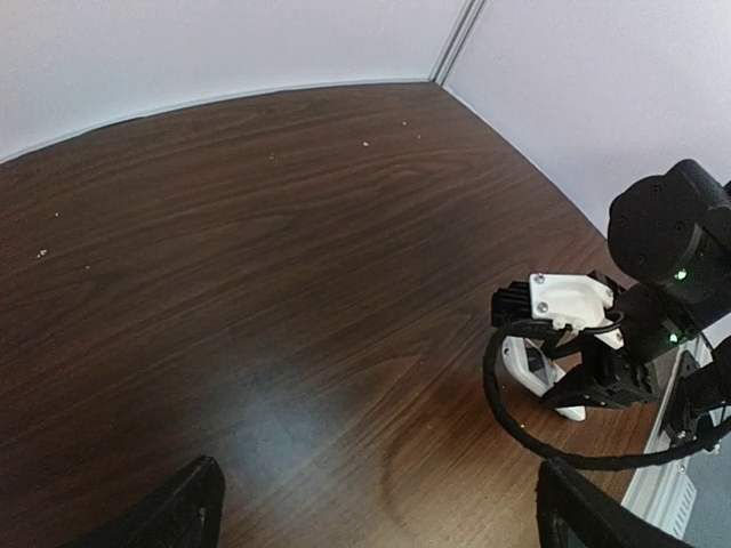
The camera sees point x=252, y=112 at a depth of 47.0 centimetres.
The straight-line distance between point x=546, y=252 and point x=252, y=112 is 44.8 centimetres.
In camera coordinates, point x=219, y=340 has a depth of 28.6 centimetres.
